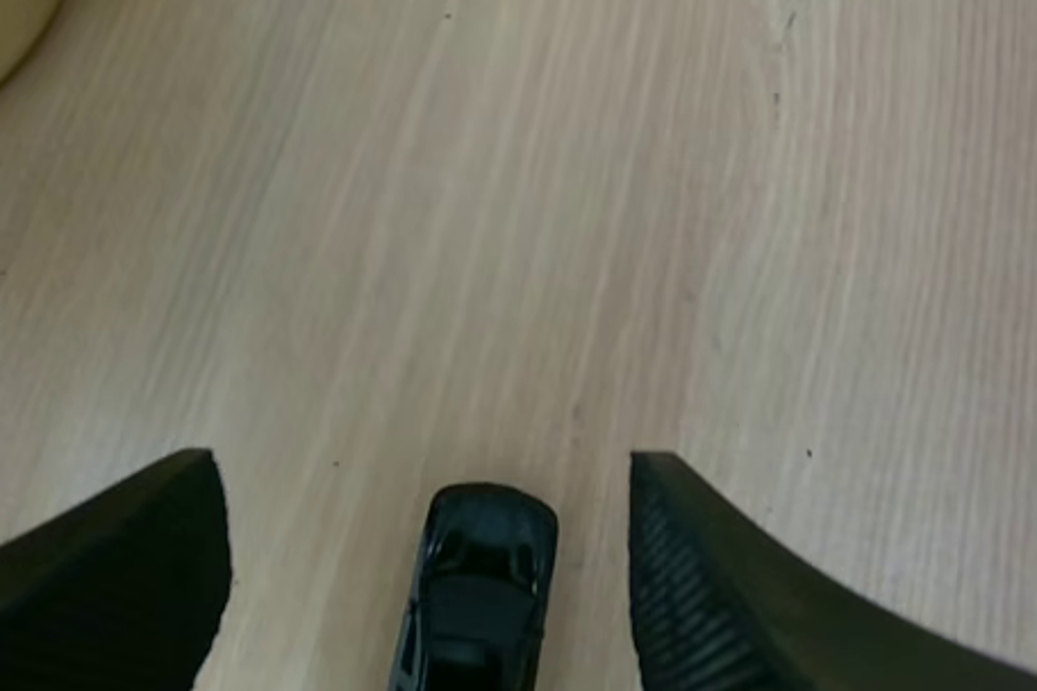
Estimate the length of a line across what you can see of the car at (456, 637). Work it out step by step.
Physical span: about 2.6 cm
Opposite edges: (401, 628), (538, 652)
Apparent span = sqrt((538 - 401)^2 + (652 - 628)^2) = 139 px
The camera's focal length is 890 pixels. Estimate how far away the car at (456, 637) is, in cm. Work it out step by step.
Distance from the camera = focal length * physical span / apparent span = 890 * 2.6 / 139 = 16.6 cm
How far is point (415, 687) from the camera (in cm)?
16.0
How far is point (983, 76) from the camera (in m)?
0.23
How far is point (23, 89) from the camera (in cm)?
21.2
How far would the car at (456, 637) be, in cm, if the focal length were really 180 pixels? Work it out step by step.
Distance from the camera = focal length * physical span / apparent span = 180 * 2.6 / 139 = 3.4 cm
